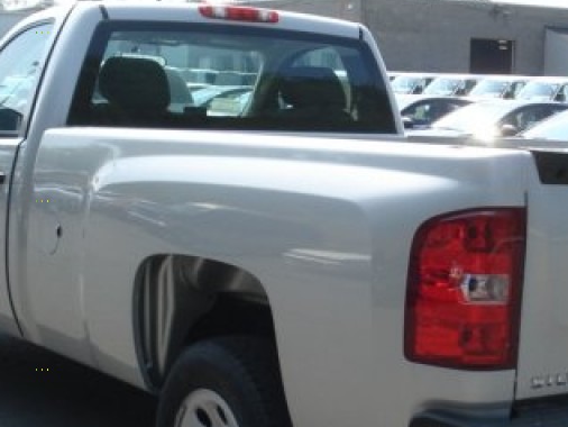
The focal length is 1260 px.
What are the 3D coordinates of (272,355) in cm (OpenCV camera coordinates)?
(-4, 48, 425)

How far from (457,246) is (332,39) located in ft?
10.5

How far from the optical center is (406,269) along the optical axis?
139 inches

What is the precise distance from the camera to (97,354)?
5.22 m

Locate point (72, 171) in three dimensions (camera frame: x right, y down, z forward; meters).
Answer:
(-0.87, -0.17, 5.29)

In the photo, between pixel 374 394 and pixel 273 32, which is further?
pixel 273 32

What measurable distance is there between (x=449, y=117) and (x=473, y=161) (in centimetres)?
1946

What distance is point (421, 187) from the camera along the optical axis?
11.7ft

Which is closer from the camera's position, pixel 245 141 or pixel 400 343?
pixel 400 343

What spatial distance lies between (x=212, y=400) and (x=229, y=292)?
0.38 metres

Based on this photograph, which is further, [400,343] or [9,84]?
[9,84]

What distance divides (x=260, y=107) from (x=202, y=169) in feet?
5.72

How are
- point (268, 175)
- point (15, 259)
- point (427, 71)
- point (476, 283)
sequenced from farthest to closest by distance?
1. point (427, 71)
2. point (15, 259)
3. point (268, 175)
4. point (476, 283)

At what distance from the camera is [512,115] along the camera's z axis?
21927 millimetres

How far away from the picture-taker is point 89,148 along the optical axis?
17.1 ft

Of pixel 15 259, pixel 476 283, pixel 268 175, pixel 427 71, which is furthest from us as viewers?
pixel 427 71

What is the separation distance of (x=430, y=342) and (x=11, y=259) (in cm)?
280

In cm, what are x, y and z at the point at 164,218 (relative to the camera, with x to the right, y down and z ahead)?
(-43, 2, 457)

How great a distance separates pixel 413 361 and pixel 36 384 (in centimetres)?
422

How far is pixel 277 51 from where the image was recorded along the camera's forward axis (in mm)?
6290

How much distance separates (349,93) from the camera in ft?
21.1

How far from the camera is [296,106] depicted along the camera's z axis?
6249mm

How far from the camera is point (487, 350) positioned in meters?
3.46
